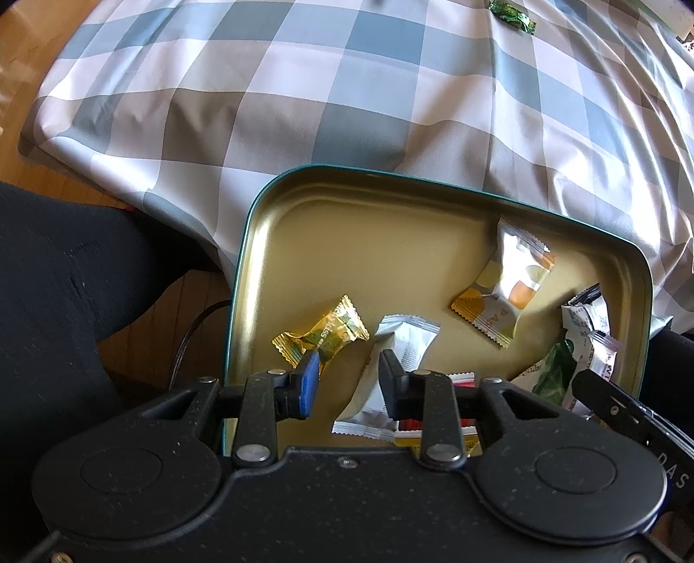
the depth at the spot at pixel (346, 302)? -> I'd say 18.4 centimetres.
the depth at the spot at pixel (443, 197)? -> I'd say 18.3 centimetres.
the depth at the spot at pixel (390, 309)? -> I'd say 19.3 centimetres.
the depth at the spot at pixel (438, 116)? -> I'd say 20.9 centimetres.
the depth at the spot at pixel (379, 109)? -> I'd say 21.1 centimetres.
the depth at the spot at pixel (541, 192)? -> I'd say 21.2 centimetres.
